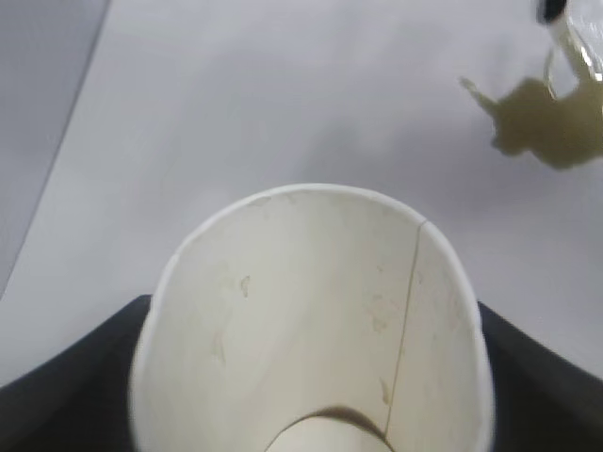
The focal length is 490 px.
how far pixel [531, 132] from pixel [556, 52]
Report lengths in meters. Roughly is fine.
Straight line: 0.04 meters.
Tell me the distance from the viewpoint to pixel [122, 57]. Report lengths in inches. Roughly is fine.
12 inches.
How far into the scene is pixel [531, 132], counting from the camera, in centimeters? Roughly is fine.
Approximately 25 centimeters.
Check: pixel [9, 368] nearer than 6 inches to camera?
No.
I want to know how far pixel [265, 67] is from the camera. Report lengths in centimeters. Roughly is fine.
About 28 centimeters from the camera.
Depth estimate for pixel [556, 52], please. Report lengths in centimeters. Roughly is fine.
Roughly 24 centimeters.
